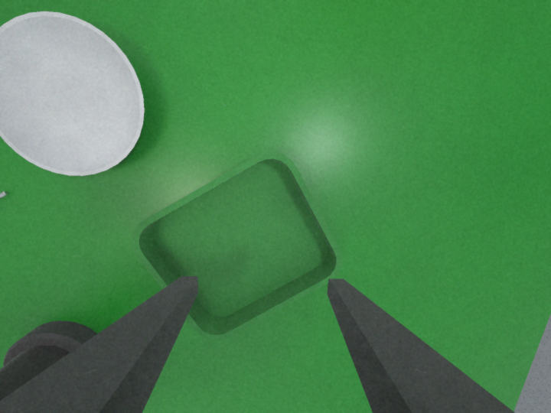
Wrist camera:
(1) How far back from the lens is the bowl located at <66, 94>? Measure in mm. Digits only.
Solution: 183
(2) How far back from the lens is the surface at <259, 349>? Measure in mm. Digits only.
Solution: 252
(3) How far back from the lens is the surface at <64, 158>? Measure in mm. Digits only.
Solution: 183
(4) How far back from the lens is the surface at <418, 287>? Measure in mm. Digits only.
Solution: 253
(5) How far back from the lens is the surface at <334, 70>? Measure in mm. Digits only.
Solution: 200
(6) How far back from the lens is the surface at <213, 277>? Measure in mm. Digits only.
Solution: 227
